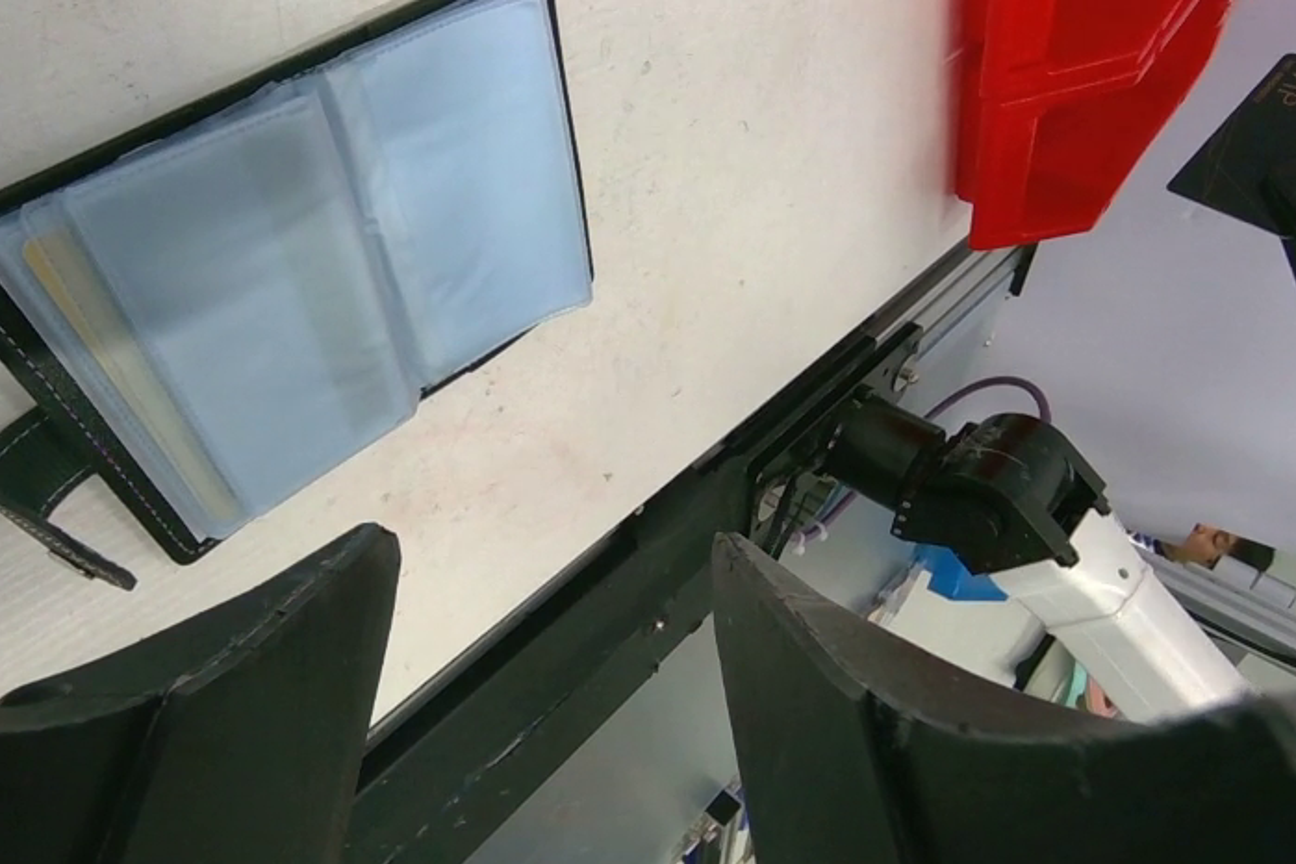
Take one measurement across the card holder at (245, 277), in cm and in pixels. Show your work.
Physical size ≈ 14.7 cm
Opposite edges: (38, 402), (574, 157)
Apparent size = √((574 - 38)² + (402 - 157)²) = 589 px
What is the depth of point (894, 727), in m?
0.06
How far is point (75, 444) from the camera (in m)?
0.18
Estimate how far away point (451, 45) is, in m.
0.19
